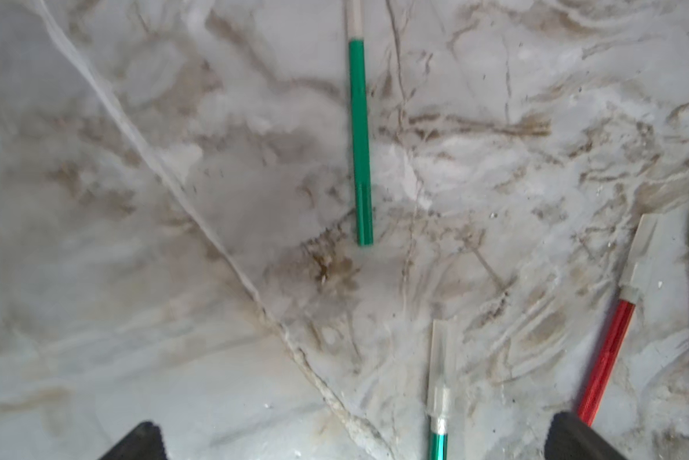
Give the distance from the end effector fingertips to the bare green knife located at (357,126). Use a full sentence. The distance separating the bare green knife located at (357,126) from the fingertips is 130 millimetres.
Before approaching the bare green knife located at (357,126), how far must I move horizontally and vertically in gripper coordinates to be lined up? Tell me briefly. Move 4 millimetres to the right and 39 millimetres up.
